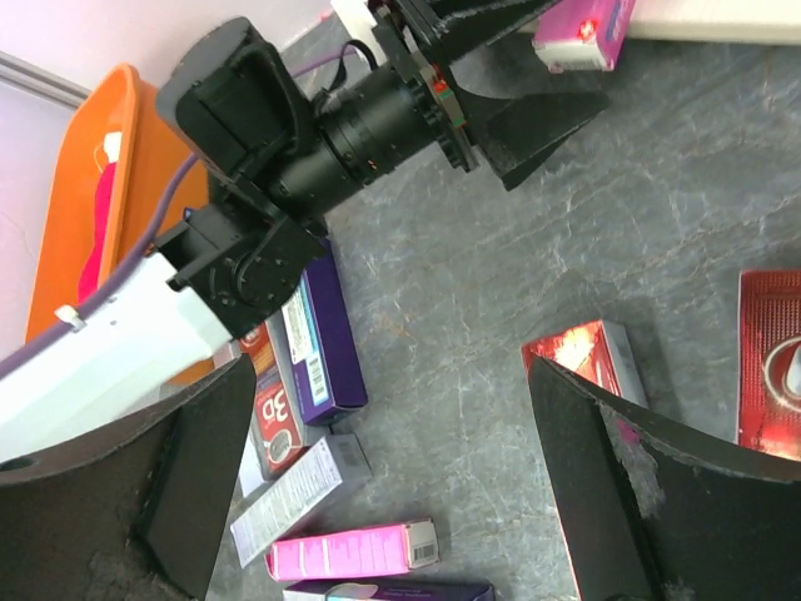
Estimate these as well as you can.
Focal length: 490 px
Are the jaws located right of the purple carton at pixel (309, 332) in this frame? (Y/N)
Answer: Y
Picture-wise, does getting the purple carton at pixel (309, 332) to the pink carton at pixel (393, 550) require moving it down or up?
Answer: down
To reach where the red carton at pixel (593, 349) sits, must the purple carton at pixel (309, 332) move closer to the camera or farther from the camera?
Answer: closer
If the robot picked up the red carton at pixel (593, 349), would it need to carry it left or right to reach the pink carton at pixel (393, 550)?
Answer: left
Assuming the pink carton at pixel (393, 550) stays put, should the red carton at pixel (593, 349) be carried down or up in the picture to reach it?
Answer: down
